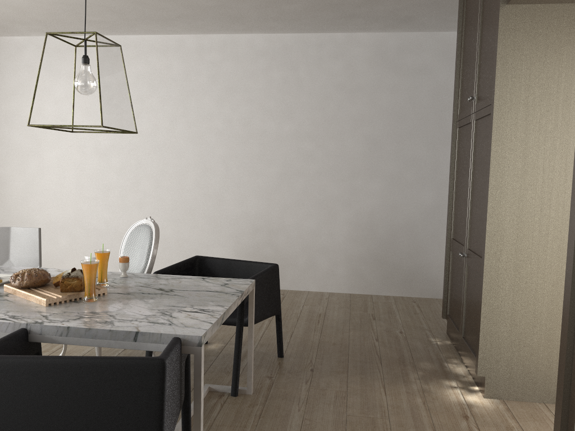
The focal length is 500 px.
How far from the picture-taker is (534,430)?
222 centimetres

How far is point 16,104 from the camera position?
495cm

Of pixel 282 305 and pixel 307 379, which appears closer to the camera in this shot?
pixel 307 379

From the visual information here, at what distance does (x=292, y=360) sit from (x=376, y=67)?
9.05 ft

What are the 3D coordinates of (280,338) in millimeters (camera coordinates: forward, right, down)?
(2966, -42, 731)

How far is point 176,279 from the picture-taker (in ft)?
7.93

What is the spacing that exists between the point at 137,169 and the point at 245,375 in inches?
109

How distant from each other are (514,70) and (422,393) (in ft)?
5.46

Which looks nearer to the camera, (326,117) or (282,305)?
(282,305)

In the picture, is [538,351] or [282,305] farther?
[282,305]

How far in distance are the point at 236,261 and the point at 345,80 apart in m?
2.31

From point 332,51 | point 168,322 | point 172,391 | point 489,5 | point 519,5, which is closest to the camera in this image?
point 172,391

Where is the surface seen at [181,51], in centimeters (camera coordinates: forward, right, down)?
(468, -100, -154)

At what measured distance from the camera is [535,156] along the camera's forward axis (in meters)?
2.39

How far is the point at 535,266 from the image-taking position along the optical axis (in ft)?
8.00

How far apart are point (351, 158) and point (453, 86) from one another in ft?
3.56

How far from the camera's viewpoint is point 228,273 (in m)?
2.96

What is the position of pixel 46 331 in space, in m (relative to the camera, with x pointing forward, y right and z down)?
(1.68, -0.82, 0.39)

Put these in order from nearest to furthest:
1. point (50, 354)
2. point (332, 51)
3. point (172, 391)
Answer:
point (172, 391) < point (50, 354) < point (332, 51)

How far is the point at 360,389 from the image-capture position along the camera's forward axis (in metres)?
2.59

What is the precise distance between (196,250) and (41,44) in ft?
8.25

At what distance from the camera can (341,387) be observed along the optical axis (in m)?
2.61

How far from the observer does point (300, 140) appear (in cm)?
460
